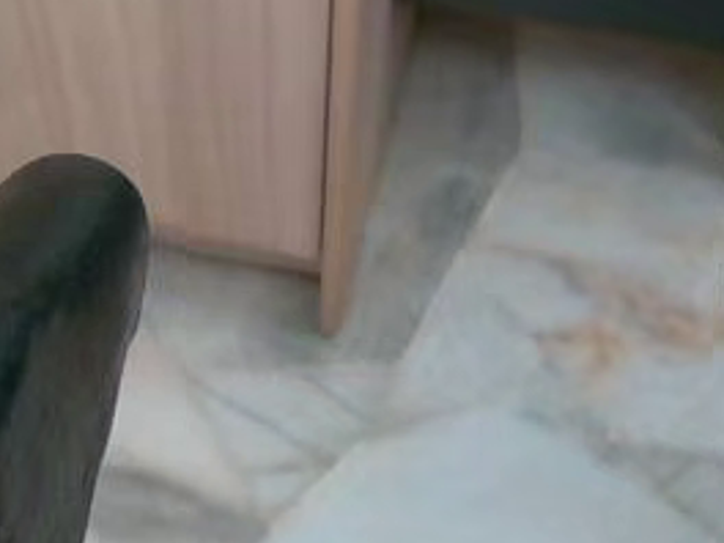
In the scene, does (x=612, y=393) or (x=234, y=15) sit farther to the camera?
(x=612, y=393)

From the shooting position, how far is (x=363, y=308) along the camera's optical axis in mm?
921

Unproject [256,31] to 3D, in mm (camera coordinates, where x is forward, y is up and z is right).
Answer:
(678, 149, -66)

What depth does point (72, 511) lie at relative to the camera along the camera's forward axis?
0.284 ft

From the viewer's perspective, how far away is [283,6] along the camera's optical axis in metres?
0.660

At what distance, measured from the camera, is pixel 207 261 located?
0.942 m

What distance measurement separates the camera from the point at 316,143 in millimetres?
744

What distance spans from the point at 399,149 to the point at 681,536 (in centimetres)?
43.4

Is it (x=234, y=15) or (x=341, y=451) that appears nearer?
(x=234, y=15)

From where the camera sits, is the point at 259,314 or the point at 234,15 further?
the point at 259,314

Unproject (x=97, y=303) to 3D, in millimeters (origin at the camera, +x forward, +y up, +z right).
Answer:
(91, -2, -22)

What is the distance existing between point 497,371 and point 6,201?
81.1 centimetres

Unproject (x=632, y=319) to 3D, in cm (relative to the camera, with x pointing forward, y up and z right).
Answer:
(93.1, -3.9, 22.5)

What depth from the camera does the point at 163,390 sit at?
0.859 meters

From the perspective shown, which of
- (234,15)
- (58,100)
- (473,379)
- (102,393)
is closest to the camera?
(102,393)

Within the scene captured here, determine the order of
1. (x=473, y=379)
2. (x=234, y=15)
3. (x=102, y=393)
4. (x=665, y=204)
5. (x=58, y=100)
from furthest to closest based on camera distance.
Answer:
1. (x=665, y=204)
2. (x=473, y=379)
3. (x=58, y=100)
4. (x=234, y=15)
5. (x=102, y=393)

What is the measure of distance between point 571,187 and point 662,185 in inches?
3.47

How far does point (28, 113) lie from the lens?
77.0 centimetres

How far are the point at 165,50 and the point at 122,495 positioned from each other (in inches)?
12.55

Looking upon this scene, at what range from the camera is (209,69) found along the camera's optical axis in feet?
2.330

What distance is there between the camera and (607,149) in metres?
1.064

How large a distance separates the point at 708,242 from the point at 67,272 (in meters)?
0.971

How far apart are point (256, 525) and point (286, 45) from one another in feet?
1.112
